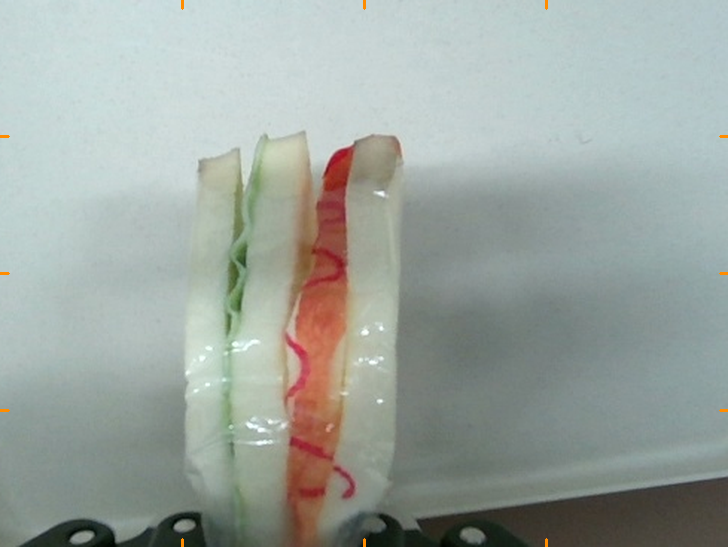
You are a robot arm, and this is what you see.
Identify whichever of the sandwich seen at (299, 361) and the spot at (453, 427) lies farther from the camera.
spot at (453, 427)

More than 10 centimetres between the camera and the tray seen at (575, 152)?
yes

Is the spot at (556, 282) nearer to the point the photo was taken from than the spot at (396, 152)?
no

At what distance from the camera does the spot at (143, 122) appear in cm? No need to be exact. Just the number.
21

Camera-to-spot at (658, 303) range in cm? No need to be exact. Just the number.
25

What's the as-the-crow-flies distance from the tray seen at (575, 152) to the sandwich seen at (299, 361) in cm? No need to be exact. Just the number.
16

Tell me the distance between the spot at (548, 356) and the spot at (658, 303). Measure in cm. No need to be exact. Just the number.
5

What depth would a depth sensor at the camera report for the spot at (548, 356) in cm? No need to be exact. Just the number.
25

